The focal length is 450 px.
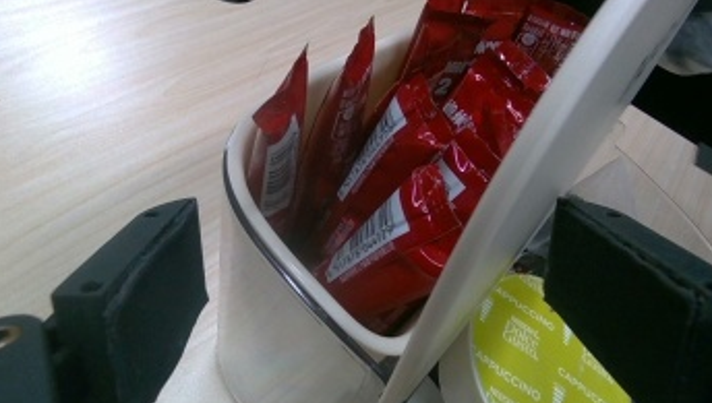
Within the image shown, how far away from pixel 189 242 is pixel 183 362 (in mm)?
141

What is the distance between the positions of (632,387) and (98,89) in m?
0.324

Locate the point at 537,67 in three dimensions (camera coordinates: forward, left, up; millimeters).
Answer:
(158, -62, 47)

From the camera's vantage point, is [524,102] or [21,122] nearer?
[524,102]

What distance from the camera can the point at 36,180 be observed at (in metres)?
0.236

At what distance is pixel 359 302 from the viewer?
116 mm

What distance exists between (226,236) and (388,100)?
60 mm

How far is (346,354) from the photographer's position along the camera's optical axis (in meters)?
0.094

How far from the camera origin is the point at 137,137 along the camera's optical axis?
0.900ft

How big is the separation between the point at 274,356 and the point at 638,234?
0.099m

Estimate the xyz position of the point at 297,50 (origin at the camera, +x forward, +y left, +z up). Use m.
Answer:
(0.378, 0.051, 0.129)

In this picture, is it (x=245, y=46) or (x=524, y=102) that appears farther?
(x=245, y=46)

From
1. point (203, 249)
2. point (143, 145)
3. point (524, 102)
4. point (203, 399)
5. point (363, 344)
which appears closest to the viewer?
point (363, 344)

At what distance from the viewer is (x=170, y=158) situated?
0.894 ft

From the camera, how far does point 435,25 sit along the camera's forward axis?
0.150 metres

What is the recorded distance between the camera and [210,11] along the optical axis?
0.379m

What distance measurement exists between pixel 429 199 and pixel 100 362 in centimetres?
6.9

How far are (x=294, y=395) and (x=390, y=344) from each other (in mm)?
58

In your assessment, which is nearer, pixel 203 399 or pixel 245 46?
pixel 203 399

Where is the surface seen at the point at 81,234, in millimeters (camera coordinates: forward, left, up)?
(226, 144, -17)

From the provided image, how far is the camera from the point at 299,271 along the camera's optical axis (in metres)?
0.096

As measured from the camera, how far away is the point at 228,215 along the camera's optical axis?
0.360 ft

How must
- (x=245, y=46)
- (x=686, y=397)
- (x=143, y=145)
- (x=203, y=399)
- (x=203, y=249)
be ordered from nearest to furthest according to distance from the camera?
1. (x=686, y=397)
2. (x=203, y=399)
3. (x=203, y=249)
4. (x=143, y=145)
5. (x=245, y=46)
